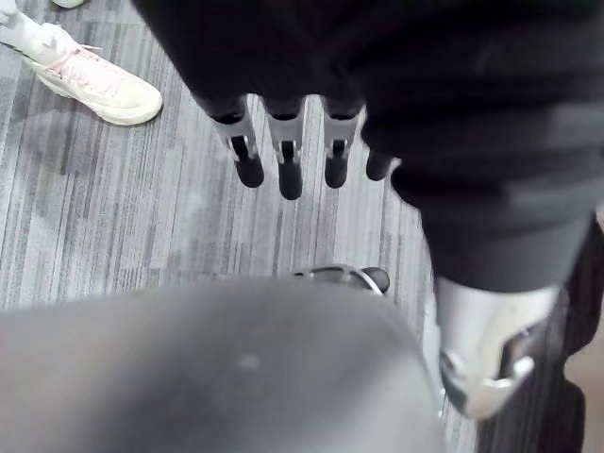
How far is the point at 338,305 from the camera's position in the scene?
161 millimetres

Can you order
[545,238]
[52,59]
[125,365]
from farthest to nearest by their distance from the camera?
[52,59] → [125,365] → [545,238]

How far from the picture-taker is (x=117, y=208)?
2.038ft

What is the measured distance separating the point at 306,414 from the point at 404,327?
3.21 inches

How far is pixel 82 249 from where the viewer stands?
60.9cm

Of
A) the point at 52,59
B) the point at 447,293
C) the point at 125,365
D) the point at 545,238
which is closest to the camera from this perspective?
the point at 545,238

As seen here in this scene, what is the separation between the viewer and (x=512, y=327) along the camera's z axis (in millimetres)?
83

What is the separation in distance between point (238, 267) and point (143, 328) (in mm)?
489

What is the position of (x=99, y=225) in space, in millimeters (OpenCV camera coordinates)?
(-461, -22, 616)

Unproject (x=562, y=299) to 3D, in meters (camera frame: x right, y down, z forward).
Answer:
(0.522, 0.134, 0.592)

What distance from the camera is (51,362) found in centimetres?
10.9

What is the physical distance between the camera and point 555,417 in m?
0.571

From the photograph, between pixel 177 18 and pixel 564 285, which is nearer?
pixel 177 18

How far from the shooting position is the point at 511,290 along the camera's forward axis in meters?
0.073

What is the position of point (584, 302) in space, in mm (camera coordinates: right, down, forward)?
(568, 140, 591)

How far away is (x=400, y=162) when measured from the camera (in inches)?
2.88

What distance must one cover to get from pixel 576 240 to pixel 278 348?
0.115m

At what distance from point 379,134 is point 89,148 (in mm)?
786

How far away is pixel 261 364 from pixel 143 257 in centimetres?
58.9

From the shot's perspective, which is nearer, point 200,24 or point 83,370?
point 200,24

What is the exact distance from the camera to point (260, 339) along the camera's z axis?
5.32 inches

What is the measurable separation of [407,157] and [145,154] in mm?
713
